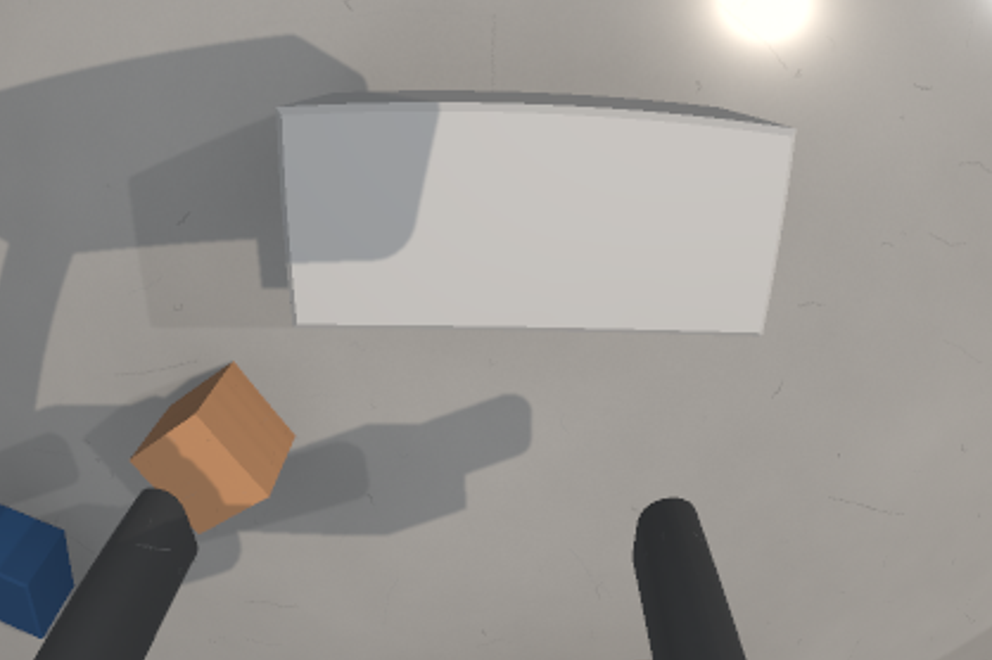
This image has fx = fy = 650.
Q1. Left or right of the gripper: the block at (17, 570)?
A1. Left

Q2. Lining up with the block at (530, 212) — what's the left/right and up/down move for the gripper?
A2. 0.018 m to the right; 0.044 m up

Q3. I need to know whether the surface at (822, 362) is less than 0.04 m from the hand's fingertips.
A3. No

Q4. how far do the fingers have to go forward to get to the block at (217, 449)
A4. 0.021 m

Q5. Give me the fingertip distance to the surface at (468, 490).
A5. 0.051 m

